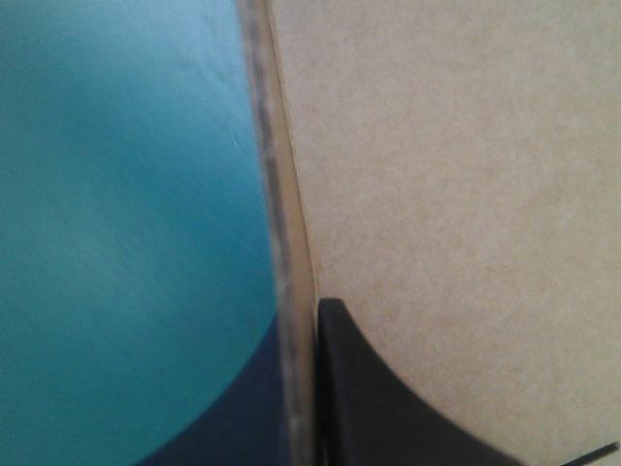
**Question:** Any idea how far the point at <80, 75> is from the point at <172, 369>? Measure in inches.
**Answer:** around 7.4 inches

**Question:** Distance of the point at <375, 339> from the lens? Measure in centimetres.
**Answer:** around 24.5 centimetres

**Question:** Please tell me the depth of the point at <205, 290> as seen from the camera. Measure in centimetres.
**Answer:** around 28.0 centimetres

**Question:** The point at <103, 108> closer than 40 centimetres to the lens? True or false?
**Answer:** true

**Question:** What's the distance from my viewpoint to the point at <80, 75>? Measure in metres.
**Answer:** around 0.301 metres

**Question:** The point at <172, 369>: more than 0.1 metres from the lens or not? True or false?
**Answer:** true

